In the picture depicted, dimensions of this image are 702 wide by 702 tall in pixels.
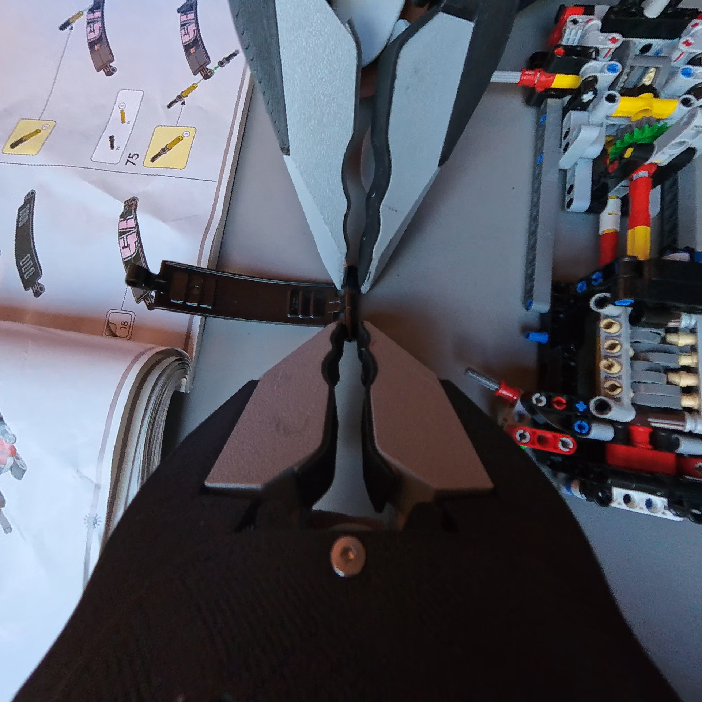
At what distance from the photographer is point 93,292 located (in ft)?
0.533

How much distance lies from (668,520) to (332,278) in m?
0.193

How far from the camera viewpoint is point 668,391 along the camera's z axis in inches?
4.33

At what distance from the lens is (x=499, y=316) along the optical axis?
0.152 metres

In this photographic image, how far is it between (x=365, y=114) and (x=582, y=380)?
0.187 m

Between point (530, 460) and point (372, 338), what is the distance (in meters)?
0.065

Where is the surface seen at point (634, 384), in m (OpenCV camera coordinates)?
(0.111, 0.013, 0.116)

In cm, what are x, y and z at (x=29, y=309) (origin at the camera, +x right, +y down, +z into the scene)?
(-17.8, -2.3, 16.3)

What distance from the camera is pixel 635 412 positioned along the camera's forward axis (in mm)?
110

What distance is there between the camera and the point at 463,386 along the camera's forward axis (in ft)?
0.483

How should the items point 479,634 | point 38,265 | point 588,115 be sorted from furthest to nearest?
point 38,265
point 588,115
point 479,634

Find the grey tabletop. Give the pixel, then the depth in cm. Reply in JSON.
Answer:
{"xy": [456, 265], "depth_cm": 15.7}

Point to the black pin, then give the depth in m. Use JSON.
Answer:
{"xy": [350, 304], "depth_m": 0.148}

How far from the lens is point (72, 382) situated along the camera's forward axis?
11.9 centimetres

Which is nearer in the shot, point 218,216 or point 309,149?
point 309,149

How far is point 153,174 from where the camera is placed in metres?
0.173

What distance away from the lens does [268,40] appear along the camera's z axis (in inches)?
3.58

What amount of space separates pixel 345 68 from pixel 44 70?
23.6 cm

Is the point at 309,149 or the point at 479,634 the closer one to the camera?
the point at 479,634
